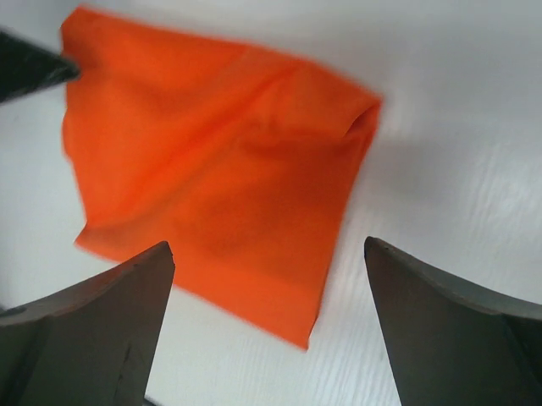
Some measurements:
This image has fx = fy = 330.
Let me know the depth of the spot at pixel x=396, y=205.
Answer: About 213 millimetres
Could you estimate how far the spot at pixel x=362, y=158 is from the camera?
Answer: About 211 millimetres
How far from the camera would you say the spot at pixel x=304, y=225 is?
Answer: About 220 millimetres
Estimate how far from the lens the spot at pixel x=345, y=58 is.
Answer: About 209 millimetres
